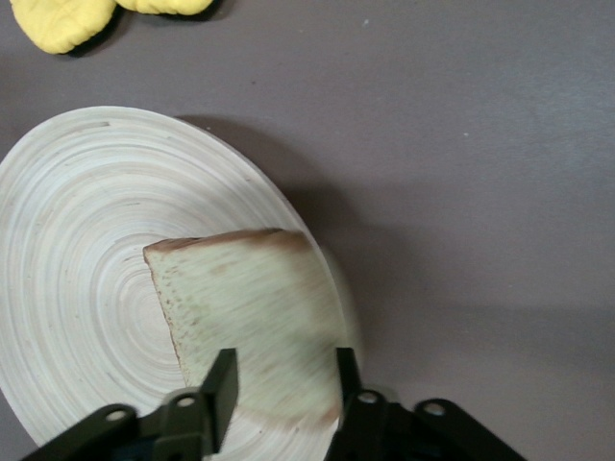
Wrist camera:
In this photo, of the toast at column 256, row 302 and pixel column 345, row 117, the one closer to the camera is the toast at column 256, row 302.
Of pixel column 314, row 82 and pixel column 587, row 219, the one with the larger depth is pixel column 314, row 82.
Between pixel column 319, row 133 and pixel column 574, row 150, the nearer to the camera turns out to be pixel column 574, row 150.
